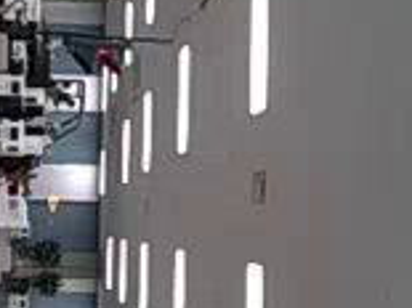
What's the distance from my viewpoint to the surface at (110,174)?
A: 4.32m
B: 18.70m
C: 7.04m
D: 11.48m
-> D
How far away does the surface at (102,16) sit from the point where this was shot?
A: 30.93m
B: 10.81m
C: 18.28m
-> B
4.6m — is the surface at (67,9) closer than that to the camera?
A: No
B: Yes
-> A
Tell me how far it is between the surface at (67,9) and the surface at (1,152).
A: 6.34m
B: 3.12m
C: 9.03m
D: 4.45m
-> B
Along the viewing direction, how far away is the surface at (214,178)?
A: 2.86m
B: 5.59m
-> B
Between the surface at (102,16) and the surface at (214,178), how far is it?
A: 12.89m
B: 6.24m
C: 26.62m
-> B
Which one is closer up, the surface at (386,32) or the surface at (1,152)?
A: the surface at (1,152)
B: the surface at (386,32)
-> B
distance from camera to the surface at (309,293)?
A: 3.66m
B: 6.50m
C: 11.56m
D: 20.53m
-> A
